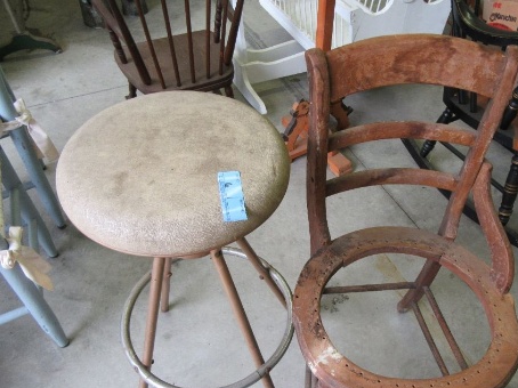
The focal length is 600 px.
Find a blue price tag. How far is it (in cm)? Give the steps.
Pixel: (232, 196)
Opposite edges: (227, 171), (236, 220)
Apparent size = sqrt((236 - 227)^2 + (220 - 171)^2) = 50 px
True size: about 7.9 cm
Depth = focal length * true size / apparent size = 600 * 7.9 / 50 = 94.8 cm
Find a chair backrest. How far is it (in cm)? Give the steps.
Pixel: (406, 71)
Opposite edges: (310, 126), (500, 116)
Apparent size = sqrt((500 - 310)^2 + (126 - 116)^2) = 190 px
True size: about 36.3 cm
Depth = focal length * true size / apparent size = 600 * 36.3 / 190 = 114.6 cm
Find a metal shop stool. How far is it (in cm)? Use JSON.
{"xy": [180, 208], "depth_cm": 93.4}
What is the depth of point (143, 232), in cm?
91.8
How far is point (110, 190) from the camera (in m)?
0.95
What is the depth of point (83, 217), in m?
0.94
